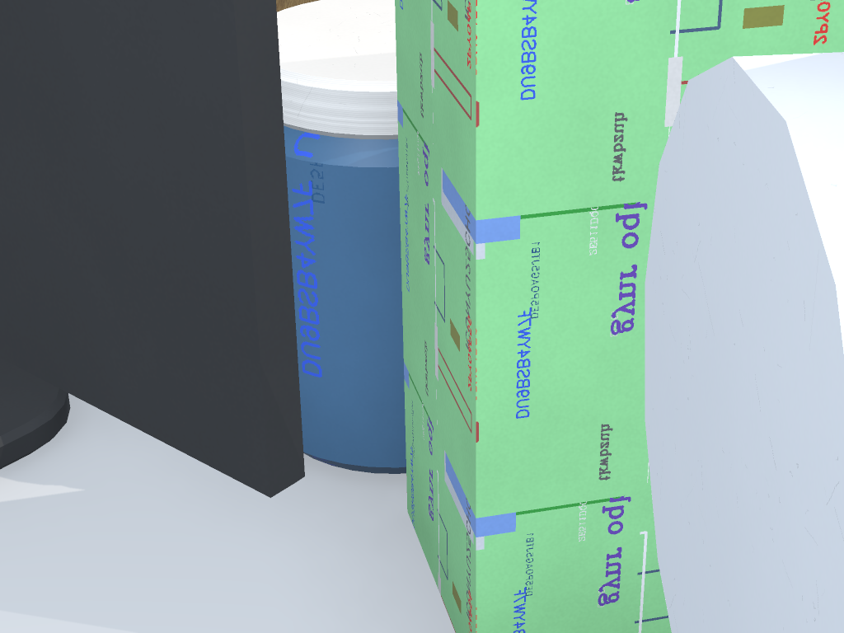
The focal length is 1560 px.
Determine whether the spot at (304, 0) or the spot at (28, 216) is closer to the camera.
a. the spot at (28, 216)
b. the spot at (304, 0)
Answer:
a
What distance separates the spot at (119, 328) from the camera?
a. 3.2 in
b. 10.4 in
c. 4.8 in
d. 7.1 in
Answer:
b
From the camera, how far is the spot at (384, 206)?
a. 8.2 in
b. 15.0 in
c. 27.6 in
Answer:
b
